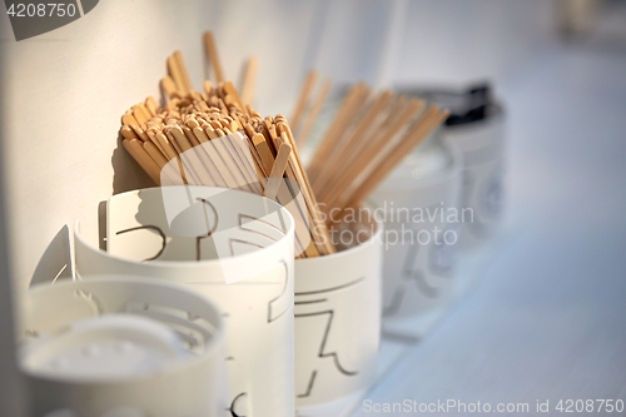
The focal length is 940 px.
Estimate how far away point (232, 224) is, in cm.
52.2
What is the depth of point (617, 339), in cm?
64.4
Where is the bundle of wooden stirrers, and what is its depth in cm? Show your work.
Position in the image: (223, 147)
Opposite edges: (148, 99), (333, 247)
Apparent span = √((333 − 148)² + (247 − 99)²) = 237 px
Physical span ≈ 12.9 cm
Depth = focal length × physical span / apparent span = 940 × 12.9 / 237 = 51.2 cm
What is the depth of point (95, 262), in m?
0.460
